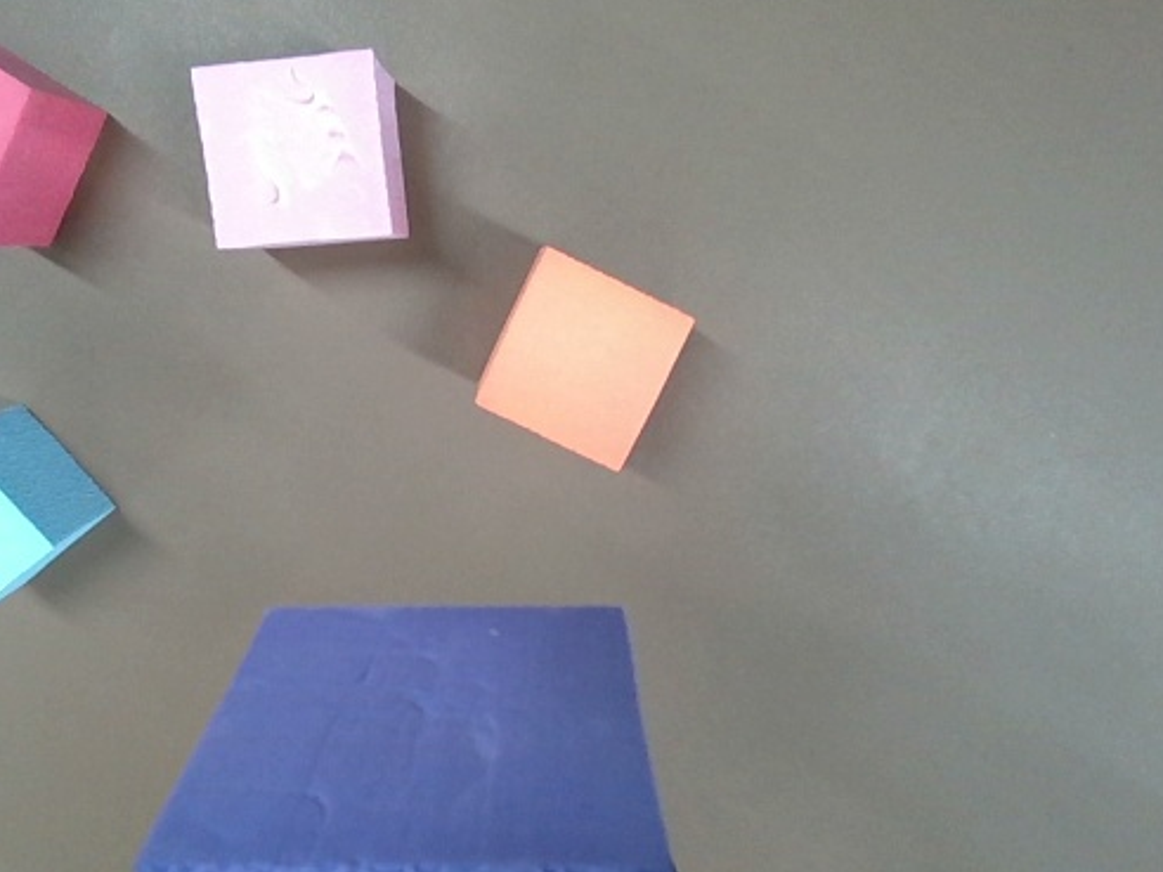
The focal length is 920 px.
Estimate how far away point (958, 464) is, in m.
0.399
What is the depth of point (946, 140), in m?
0.362
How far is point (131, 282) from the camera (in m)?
0.383
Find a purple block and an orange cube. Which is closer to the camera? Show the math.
Purple block: pixel (407, 868), depth ≈ 9.8 cm
Orange cube: pixel (587, 348), depth ≈ 32.9 cm
Compare the depths: 9.8 < 32.9
Closer to the camera: purple block
